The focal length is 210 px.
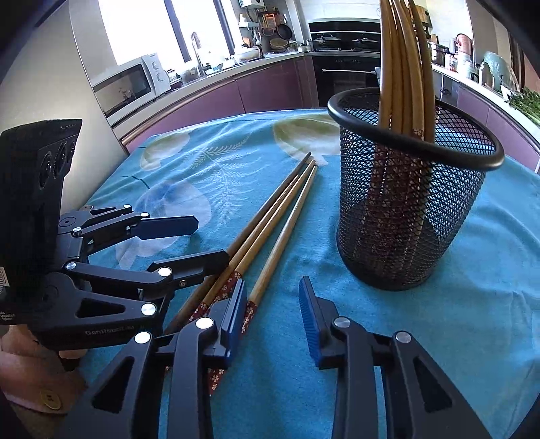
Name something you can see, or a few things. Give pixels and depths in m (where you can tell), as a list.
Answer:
- microwave (127, 87): 0.555 m
- black mesh holder (405, 219)

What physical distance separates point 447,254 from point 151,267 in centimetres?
20.0

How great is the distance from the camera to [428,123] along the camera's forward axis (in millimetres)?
76

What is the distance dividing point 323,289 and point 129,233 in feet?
0.493

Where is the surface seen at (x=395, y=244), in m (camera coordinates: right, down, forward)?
(0.062, 0.006, 0.090)

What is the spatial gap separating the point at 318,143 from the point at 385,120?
0.507ft

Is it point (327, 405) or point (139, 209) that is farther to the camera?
point (139, 209)

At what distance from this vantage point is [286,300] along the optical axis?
0.126 meters

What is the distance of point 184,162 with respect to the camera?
0.282 meters

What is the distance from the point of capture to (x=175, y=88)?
0.825 metres

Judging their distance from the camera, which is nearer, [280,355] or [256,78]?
[280,355]

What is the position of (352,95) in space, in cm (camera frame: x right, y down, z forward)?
(4.5, -7.6, 8.9)

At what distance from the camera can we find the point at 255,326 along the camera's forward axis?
11.8 cm

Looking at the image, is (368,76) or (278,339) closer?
(278,339)

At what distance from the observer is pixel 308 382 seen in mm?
90

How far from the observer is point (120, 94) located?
1.774ft

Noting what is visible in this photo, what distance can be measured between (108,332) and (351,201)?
0.136m

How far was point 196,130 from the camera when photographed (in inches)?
13.38
